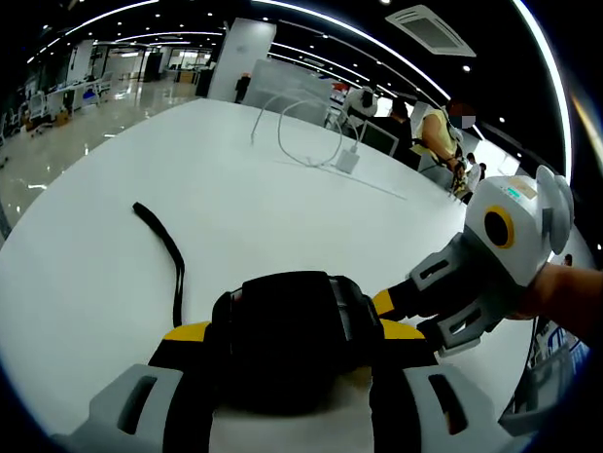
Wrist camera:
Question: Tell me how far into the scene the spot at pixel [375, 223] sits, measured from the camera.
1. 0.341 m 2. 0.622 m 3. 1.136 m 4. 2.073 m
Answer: 1. 0.341 m

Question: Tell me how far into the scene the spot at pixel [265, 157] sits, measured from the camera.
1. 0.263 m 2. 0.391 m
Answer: 2. 0.391 m

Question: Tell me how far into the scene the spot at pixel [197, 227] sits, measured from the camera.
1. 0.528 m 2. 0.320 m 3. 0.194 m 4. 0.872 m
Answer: 3. 0.194 m

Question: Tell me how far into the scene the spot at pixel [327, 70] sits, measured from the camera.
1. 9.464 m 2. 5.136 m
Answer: 2. 5.136 m

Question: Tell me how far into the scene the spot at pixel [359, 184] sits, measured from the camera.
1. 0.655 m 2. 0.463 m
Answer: 2. 0.463 m

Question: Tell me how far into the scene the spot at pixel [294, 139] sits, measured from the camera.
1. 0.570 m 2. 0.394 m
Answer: 1. 0.570 m

